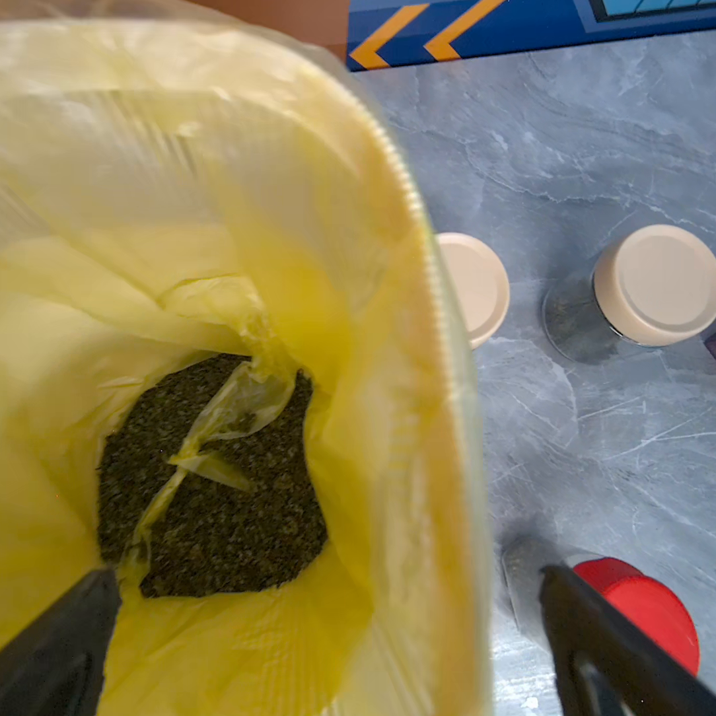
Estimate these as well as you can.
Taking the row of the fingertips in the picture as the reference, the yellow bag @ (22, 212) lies above it.
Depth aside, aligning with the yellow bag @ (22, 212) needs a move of 0.125 m to the left and 0.051 m up.
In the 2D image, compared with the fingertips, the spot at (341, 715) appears lower.
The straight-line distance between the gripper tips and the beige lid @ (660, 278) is 0.342 m.
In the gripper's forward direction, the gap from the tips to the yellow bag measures 0.120 m.
